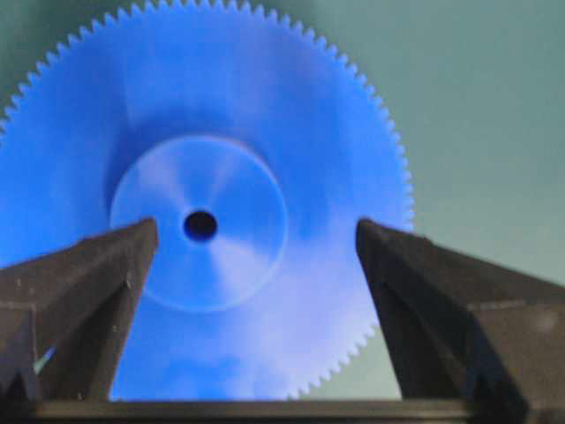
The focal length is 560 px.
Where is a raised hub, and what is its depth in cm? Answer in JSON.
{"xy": [199, 225], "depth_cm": 19.2}
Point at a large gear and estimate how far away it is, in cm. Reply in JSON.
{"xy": [266, 132], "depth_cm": 18.6}
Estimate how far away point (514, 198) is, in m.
0.21
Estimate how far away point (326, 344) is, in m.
0.20
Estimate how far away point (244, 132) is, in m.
0.18
